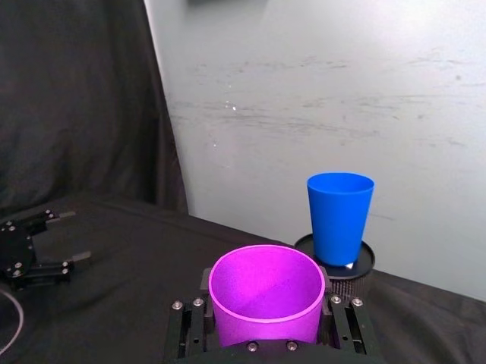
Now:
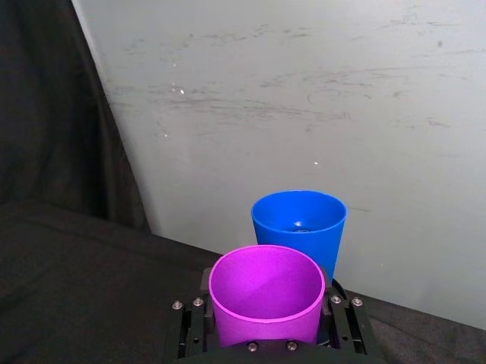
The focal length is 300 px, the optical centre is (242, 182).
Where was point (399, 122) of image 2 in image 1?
[422, 140]
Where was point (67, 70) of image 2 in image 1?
[140, 86]
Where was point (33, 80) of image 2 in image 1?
[115, 93]
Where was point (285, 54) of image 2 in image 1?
[326, 80]
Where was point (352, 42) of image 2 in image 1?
[384, 73]
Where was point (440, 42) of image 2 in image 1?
[458, 76]
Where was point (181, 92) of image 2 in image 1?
[233, 108]
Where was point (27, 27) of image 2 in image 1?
[117, 51]
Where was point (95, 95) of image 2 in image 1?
[158, 107]
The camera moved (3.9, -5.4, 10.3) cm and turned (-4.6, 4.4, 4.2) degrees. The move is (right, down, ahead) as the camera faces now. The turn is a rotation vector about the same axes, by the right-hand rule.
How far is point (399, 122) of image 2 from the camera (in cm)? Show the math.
In image 1: (422, 140)
Lens distortion: small
Without the rotation = (422, 140) rotated by (4.6, -4.4, -4.2) degrees = (390, 105)
Parallax in y = 105 - 122 = -17 px
Pixels from centre = 105 - 182 = -77 px
Depth = (focal length * move down - pixels from centre * move ahead) / parallax = (300 * (-5.4) - (-77) * 10.3) / (-17) = (-1620 - (-793.1)) / (-17) = -826.9 / (-17) = 48.6 cm
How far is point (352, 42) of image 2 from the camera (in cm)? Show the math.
In image 1: (384, 73)
Lens distortion: small
Without the rotation = (384, 73) rotated by (4.6, -4.4, -4.2) degrees = (352, 39)
Parallax in y = 39 - 42 = -3 px, too small to triangulate
Estimated depth ~ 47.6 cm
